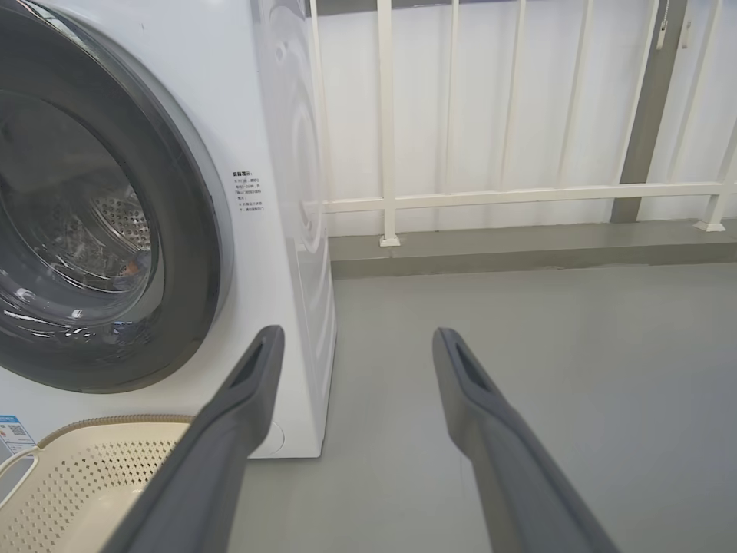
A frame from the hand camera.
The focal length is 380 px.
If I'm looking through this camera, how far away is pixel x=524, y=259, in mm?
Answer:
1268 mm.
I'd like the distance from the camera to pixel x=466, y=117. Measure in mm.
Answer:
1166 mm.
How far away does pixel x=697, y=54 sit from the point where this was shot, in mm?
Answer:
953 mm.
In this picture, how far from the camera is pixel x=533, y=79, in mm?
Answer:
1107 mm.
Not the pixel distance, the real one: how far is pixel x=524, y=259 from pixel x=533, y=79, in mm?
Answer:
541 mm.
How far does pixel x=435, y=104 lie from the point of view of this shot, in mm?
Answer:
1153 mm.
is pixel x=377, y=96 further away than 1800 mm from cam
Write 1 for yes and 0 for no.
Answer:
0
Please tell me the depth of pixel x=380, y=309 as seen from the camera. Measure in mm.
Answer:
1075 mm.
